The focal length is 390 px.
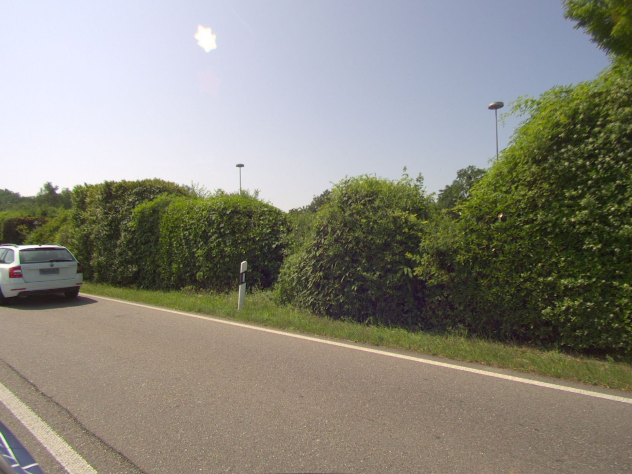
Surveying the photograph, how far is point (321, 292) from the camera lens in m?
7.35

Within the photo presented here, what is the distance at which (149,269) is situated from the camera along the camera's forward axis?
11.6 m

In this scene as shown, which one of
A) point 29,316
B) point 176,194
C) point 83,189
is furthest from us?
point 83,189

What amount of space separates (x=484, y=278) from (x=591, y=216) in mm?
1443

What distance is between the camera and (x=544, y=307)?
4997 millimetres

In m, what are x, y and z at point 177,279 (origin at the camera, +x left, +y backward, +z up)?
(3.83, -10.86, -1.15)

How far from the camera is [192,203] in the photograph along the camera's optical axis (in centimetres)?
1121

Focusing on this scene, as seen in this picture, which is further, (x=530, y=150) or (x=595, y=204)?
(x=530, y=150)

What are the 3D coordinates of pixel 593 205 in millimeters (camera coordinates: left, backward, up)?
(-3210, -4613, 351)

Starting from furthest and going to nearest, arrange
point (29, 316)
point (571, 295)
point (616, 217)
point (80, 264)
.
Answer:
point (80, 264)
point (29, 316)
point (571, 295)
point (616, 217)

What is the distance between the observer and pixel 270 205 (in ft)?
34.8

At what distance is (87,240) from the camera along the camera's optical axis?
13.5m

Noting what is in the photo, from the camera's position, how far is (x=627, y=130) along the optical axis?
4332 mm

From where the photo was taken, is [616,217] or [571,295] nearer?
[616,217]

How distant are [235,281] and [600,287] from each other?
7495mm

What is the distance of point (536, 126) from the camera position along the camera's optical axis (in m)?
4.94

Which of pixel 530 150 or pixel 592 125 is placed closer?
pixel 592 125

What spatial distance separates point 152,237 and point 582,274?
1055 cm

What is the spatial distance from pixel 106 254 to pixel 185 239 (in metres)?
3.80

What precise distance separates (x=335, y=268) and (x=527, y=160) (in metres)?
3.40

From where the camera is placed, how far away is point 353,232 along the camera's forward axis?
6.68 metres

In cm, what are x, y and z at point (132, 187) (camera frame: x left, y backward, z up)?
(588, -1251, 153)

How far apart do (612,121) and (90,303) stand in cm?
1079
